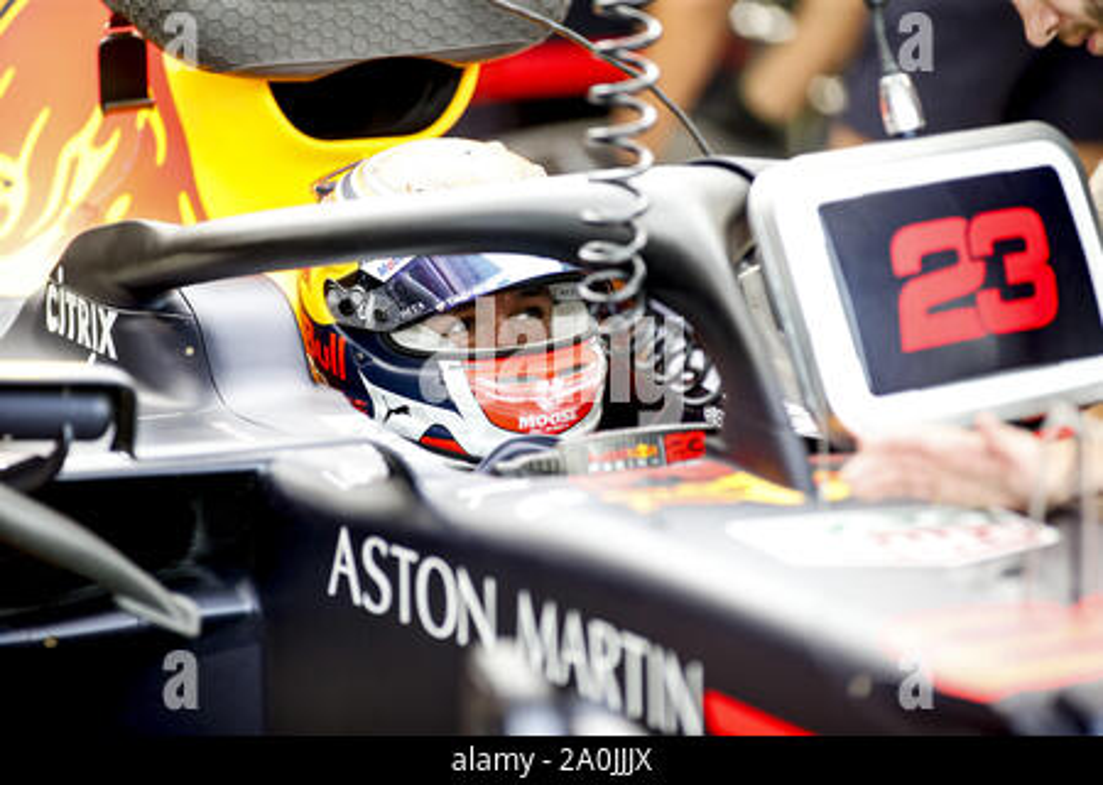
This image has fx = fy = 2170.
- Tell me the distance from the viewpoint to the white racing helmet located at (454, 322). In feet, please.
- 6.5 ft
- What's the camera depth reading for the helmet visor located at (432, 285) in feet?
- 6.3 ft
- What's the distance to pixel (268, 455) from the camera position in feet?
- 5.3 ft
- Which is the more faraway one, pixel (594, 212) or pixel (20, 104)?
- pixel (20, 104)
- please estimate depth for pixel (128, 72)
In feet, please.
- 6.8 ft
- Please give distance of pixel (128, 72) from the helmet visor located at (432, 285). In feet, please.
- 1.3 ft
